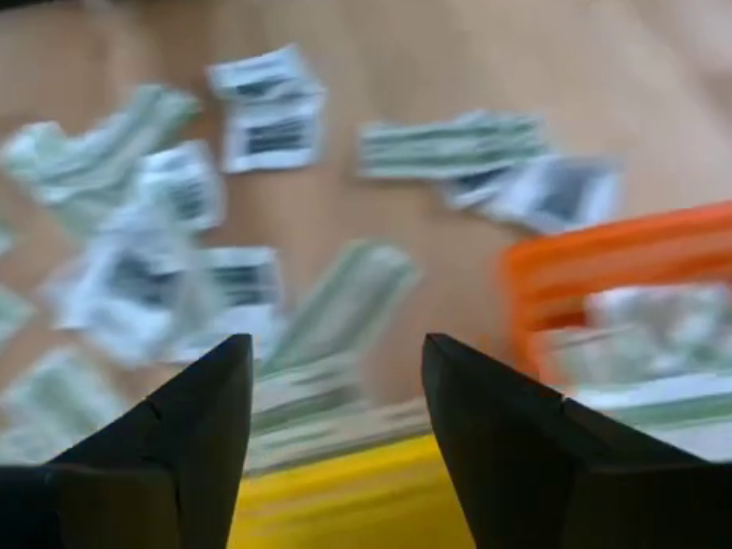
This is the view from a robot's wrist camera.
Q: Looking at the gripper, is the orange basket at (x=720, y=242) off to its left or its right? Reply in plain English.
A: The orange basket at (x=720, y=242)? right.
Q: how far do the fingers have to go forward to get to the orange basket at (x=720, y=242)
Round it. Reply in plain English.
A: 0.07 m in the pointing direction.
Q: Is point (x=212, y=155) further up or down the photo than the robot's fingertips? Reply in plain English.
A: In the photo, point (x=212, y=155) appears further up.
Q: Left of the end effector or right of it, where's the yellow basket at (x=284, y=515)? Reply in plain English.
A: The yellow basket at (x=284, y=515)? left.
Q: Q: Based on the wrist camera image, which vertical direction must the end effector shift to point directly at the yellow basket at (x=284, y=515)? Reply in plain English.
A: The answer is down.
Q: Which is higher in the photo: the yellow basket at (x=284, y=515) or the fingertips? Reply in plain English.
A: In the photo, the fingertips appear higher than the yellow basket at (x=284, y=515).
